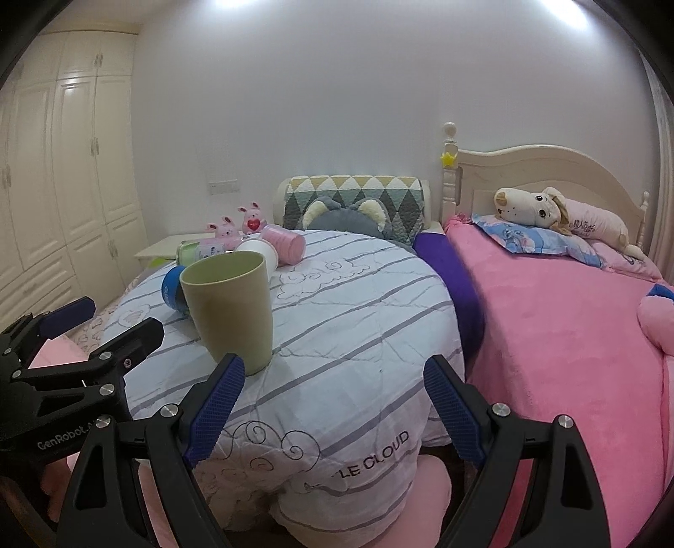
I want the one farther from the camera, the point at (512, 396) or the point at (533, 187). point at (533, 187)
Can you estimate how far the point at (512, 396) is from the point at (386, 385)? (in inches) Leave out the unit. 14.4
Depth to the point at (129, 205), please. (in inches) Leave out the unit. 61.2
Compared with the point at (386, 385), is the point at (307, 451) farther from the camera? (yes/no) no
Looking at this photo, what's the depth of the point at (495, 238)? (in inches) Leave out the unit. 35.5
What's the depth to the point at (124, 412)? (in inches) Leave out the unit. 2.7
